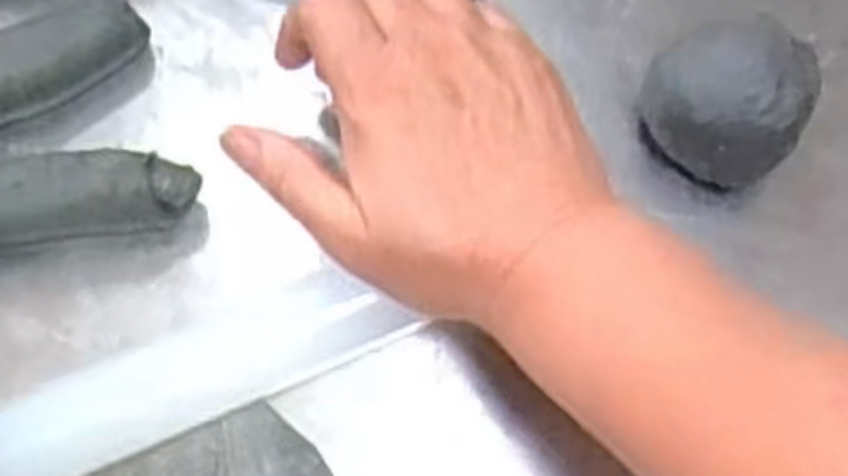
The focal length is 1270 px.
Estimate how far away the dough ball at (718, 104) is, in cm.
45.7
